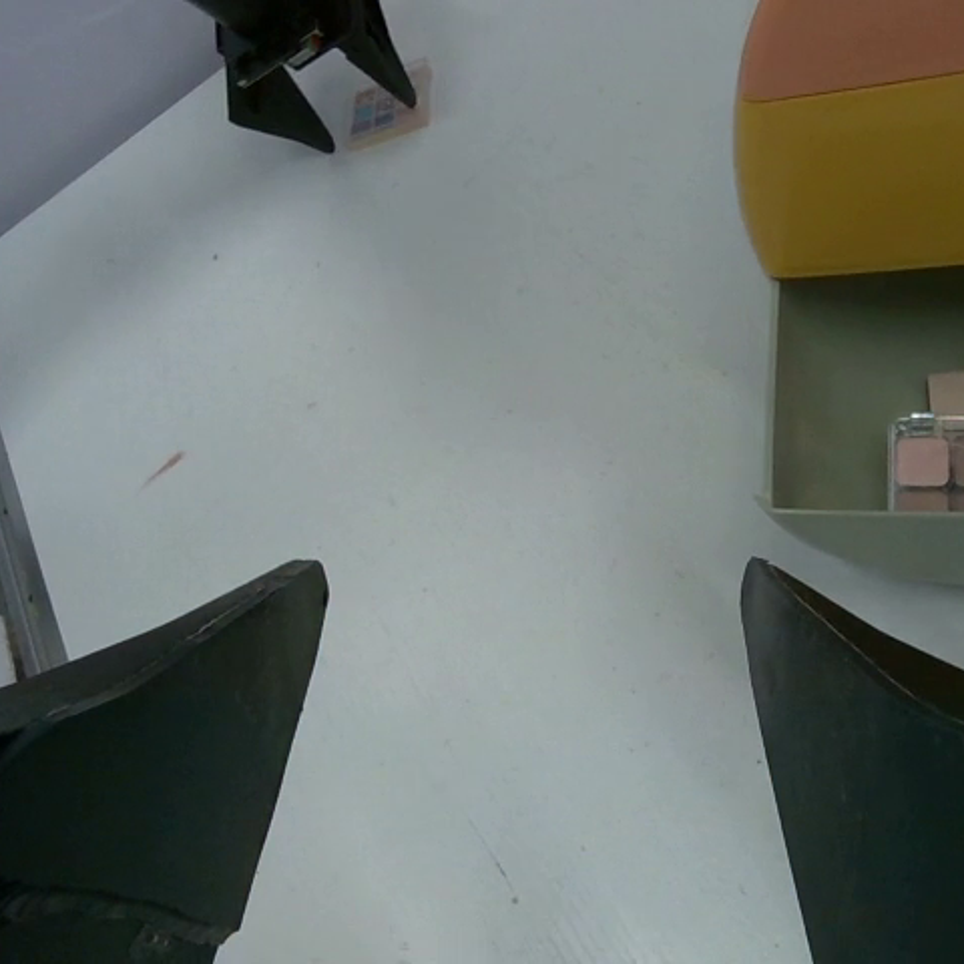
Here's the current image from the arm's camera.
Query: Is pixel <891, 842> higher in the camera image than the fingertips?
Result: No.
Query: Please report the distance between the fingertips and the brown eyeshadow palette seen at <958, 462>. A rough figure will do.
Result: About 22 centimeters straight-line.
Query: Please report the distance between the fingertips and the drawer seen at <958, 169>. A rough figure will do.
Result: About 20 centimeters straight-line.
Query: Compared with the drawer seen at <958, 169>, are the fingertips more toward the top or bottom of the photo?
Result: The fingertips are nearer the bottom of the photo than the drawer seen at <958, 169>.
